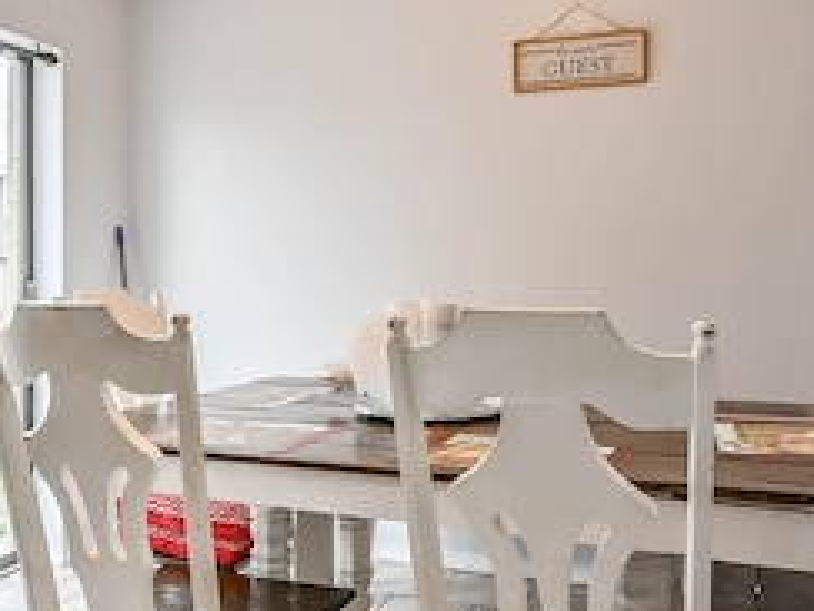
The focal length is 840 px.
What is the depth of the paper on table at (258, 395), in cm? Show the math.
Edges: (203, 398), (330, 392)
Physical size ≈ 37.2 cm
Apparent size = √((330 − 203)² + (398 − 392)²) = 127 px
Depth = focal length × physical size ÷ apparent size = 840 × 37.2 ÷ 127 = 246.0 cm
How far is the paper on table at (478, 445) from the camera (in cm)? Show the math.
Edges: (431, 465), (613, 447)
Physical size ≈ 37.1 cm
Apparent size = √((613 − 431)² + (465 − 447)²) = 183 px
Depth = focal length × physical size ÷ apparent size = 840 × 37.1 ÷ 183 = 170.3 cm
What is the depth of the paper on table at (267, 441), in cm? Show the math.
Edges: (202, 426), (333, 431)
Physical size ≈ 29.2 cm
Apparent size = √((333 − 202)² + (431 − 426)²) = 131 px
Depth = focal length × physical size ÷ apparent size = 840 × 29.2 ÷ 131 = 187.2 cm
